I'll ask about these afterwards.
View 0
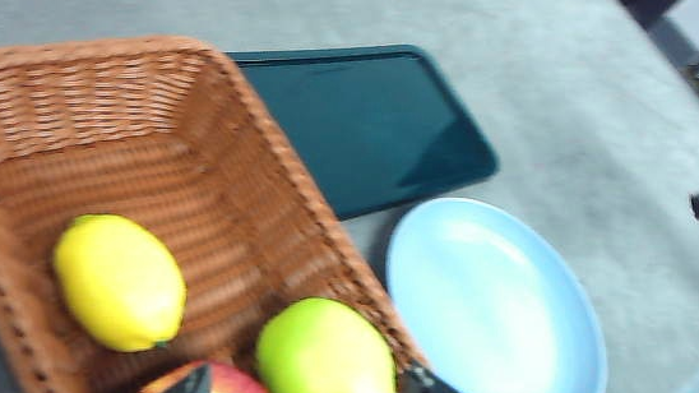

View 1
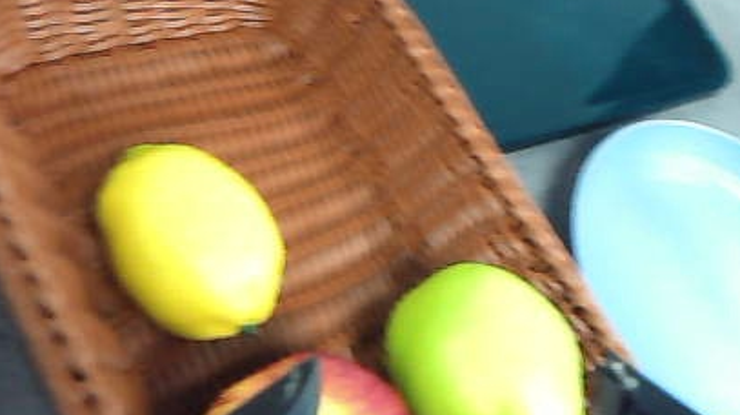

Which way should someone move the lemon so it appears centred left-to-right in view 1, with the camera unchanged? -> Right.
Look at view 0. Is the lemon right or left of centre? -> Left.
